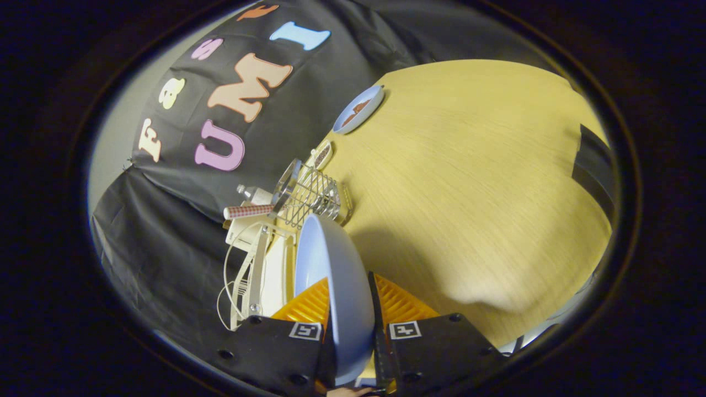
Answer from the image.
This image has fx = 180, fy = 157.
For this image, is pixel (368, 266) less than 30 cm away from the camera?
yes
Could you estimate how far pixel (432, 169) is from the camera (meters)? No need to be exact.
0.18
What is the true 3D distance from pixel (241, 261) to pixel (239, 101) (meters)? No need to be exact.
0.97
